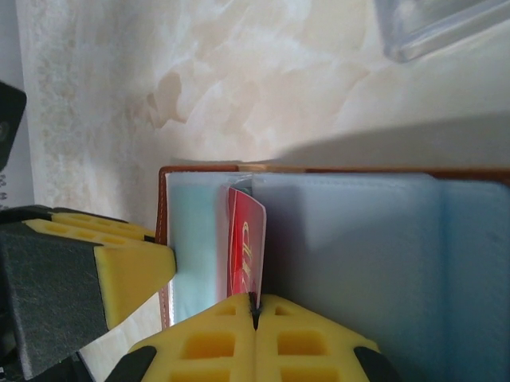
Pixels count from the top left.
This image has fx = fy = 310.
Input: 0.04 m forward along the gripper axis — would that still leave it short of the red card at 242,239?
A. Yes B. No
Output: B
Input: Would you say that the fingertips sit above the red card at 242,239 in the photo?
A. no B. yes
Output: A
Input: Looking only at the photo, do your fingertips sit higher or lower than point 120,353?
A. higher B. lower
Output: A
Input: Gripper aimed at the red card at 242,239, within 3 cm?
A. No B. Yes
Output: B
